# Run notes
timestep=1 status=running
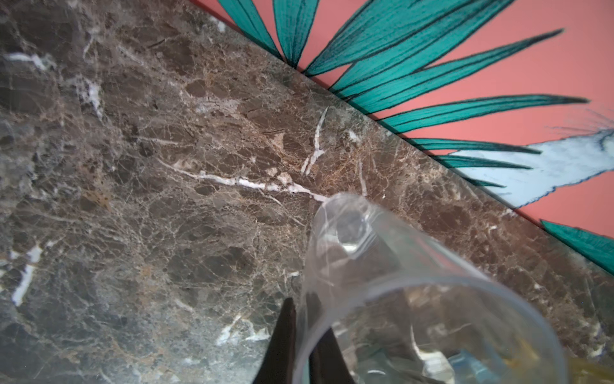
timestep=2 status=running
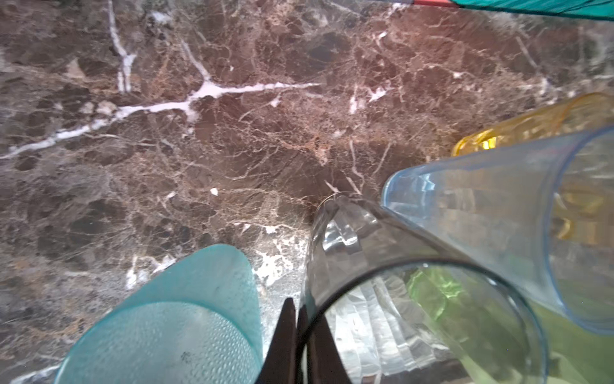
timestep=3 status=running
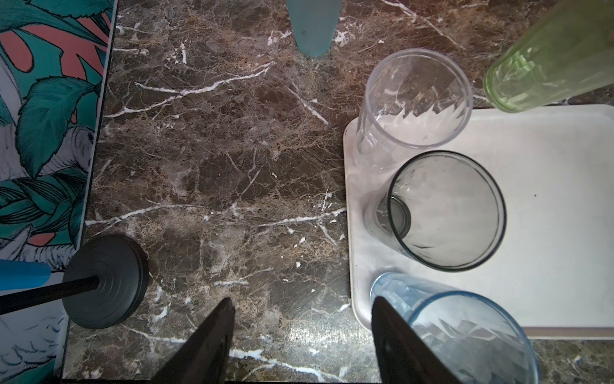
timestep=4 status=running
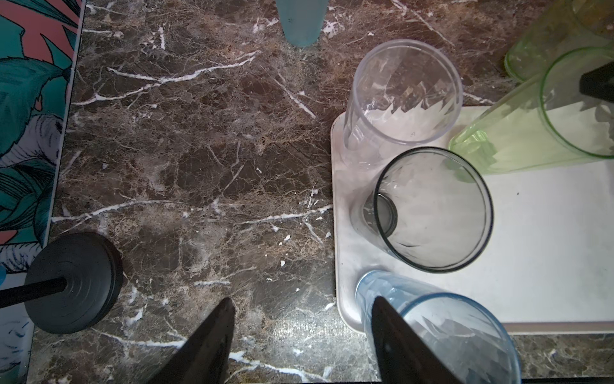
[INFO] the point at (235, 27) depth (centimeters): 34.0
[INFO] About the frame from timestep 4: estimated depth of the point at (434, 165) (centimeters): 17.2
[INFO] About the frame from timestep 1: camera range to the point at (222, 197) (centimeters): 19.2
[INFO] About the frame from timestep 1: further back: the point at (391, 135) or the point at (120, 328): point at (391, 135)
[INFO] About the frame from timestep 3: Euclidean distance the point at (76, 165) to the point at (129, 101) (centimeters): 14.2
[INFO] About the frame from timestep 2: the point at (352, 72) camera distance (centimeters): 21.2
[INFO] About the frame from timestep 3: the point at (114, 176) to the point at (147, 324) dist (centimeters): 20.9
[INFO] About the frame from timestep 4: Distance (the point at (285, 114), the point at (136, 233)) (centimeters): 25.5
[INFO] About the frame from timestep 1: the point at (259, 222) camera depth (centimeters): 19.8
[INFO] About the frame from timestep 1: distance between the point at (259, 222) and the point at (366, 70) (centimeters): 16.3
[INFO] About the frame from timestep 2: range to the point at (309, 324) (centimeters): 7.4
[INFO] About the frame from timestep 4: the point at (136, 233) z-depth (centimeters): 29.0
